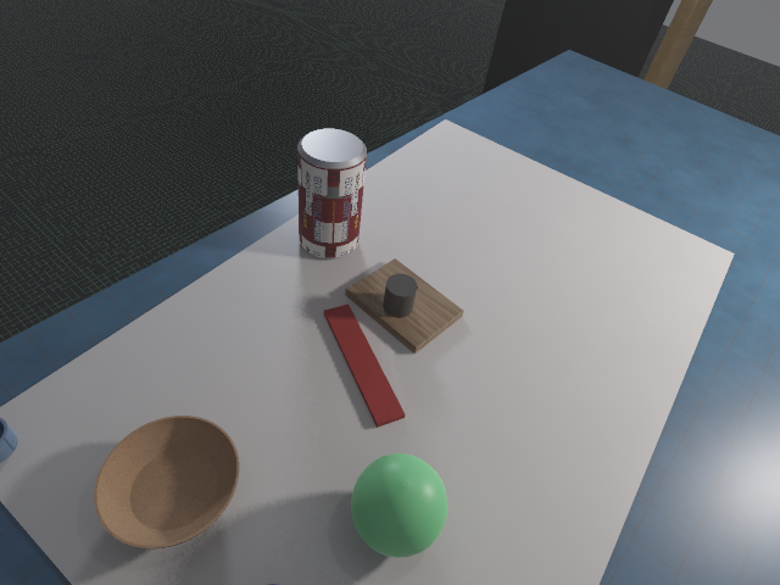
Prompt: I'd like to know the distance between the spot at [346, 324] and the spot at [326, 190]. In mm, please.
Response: 129 mm

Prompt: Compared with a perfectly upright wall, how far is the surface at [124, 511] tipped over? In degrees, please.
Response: 51 degrees

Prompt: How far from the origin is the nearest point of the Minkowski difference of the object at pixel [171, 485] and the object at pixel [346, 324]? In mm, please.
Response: 113 mm

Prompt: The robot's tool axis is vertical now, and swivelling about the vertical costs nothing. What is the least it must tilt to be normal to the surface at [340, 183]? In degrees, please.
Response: 90 degrees

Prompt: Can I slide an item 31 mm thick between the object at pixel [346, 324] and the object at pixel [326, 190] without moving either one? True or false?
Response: true

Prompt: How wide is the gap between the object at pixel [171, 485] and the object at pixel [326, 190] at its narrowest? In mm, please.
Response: 221 mm

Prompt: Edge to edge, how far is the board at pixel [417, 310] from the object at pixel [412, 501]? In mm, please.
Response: 124 mm

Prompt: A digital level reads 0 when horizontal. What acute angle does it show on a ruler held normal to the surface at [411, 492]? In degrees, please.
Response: 79 degrees

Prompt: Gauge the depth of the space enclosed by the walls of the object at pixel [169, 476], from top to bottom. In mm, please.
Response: 20 mm

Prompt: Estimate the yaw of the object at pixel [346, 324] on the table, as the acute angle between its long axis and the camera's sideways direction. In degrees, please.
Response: 66 degrees

